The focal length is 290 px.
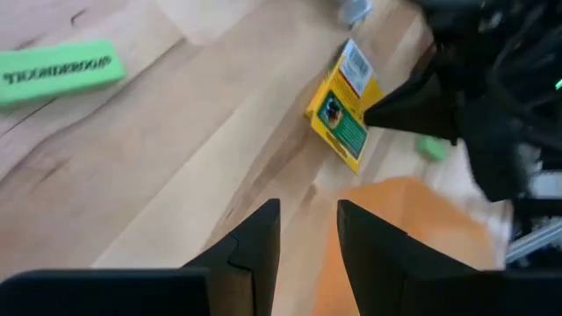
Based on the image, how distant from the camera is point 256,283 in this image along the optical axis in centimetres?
6.2

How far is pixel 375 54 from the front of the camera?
0.314 meters

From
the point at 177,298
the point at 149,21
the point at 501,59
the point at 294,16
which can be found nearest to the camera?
the point at 177,298

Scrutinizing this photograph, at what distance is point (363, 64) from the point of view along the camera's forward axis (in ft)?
0.950

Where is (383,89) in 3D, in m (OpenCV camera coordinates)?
(0.112, -0.079, 0.317)

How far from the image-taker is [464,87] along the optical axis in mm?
210

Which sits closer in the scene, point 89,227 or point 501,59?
point 89,227

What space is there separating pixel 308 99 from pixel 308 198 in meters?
0.085

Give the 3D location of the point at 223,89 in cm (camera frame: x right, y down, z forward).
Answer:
(-4.2, -5.0, 19.8)

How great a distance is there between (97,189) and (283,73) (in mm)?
155

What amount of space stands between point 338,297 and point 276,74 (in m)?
0.198

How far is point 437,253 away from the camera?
6.5 centimetres

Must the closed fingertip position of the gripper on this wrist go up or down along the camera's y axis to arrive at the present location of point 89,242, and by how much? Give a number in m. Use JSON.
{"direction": "down", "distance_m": 0.023}

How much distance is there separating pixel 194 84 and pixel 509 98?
217 mm

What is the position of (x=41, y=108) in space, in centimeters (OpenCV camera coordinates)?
(-11.8, -2.5, 13.7)

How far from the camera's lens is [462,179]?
427mm

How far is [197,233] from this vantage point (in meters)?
0.179

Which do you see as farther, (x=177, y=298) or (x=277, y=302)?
(x=277, y=302)

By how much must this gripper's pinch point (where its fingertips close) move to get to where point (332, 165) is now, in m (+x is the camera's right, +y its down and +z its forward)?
(0.034, -0.015, 0.148)

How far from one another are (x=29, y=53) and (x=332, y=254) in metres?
0.238

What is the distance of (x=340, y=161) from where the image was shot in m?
0.265

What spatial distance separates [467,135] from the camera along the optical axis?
0.173m

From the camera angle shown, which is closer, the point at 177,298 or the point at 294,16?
the point at 177,298

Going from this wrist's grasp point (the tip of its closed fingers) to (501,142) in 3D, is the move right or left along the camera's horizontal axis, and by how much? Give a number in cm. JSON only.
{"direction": "right", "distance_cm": 11.9}

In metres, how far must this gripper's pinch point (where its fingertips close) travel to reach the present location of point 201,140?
0.104

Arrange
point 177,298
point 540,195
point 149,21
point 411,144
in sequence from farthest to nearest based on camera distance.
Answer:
point 540,195
point 411,144
point 149,21
point 177,298

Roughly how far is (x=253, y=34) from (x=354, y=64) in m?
0.110
